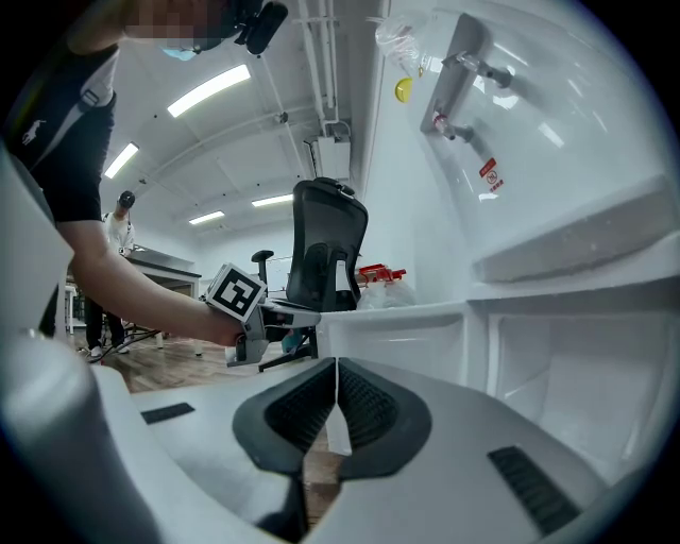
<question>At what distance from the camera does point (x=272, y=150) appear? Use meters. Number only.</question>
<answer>2.604</answer>
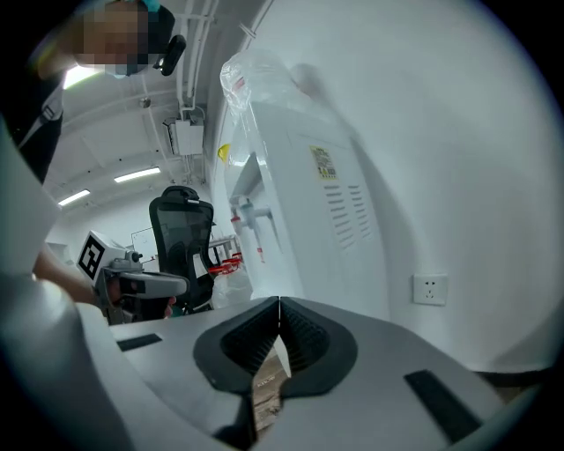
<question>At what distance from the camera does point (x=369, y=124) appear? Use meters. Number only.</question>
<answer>0.253</answer>
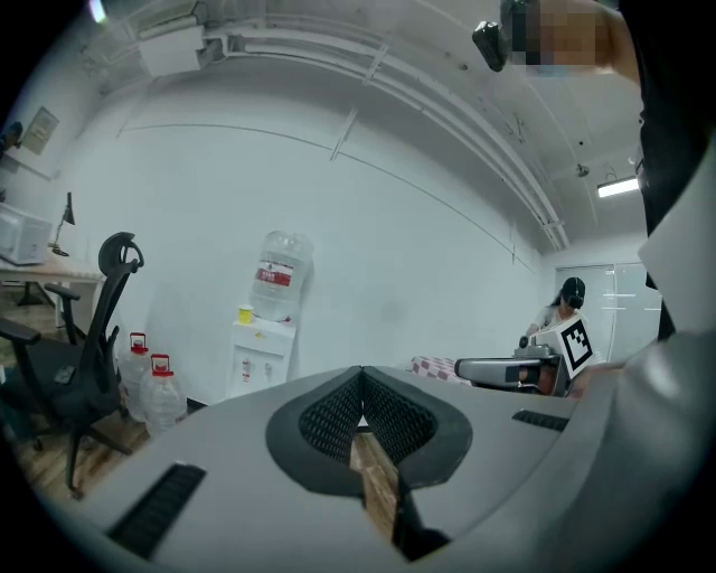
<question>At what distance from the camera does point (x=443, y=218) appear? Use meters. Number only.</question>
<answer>1.429</answer>
